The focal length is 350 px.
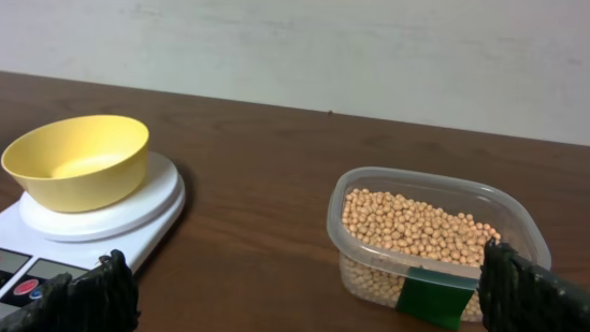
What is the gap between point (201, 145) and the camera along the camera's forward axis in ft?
1.64

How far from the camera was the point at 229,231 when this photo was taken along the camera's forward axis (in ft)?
1.16

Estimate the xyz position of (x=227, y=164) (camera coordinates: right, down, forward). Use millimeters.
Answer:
(-89, -2, 459)

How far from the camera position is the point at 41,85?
0.67m

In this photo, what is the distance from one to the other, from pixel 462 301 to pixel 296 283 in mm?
131

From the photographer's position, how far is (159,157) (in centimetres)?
39.1

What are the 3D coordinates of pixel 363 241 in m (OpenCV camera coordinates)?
(0.053, 0.058, 0.269)

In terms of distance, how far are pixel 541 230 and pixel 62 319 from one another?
443mm

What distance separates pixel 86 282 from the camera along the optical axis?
3.08 inches

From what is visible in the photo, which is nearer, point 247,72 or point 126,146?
point 126,146

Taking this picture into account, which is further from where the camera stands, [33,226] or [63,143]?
[63,143]

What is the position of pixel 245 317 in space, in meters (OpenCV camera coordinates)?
(-0.038, 0.118, 0.272)

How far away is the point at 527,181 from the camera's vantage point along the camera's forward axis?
1.514 ft

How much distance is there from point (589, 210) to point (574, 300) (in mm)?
463

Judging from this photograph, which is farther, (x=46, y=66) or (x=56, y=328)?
(x=46, y=66)

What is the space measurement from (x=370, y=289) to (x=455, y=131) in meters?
0.41

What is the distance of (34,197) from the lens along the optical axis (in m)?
0.29

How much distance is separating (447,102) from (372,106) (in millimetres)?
123

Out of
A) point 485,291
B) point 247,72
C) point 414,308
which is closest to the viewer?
point 485,291

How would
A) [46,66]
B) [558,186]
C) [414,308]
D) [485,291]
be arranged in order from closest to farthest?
[485,291] < [414,308] < [558,186] < [46,66]

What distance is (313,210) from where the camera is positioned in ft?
1.27

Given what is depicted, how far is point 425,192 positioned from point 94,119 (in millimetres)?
340

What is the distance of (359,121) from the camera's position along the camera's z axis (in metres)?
0.60
